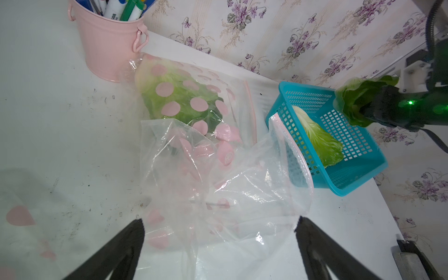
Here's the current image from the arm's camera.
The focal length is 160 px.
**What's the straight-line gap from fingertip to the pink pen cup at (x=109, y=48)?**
29.4cm.

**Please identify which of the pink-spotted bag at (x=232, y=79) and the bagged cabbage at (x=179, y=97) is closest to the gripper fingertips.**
The bagged cabbage.

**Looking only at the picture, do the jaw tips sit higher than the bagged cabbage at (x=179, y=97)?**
No.

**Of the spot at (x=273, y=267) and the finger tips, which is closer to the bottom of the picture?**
The spot at (x=273, y=267).

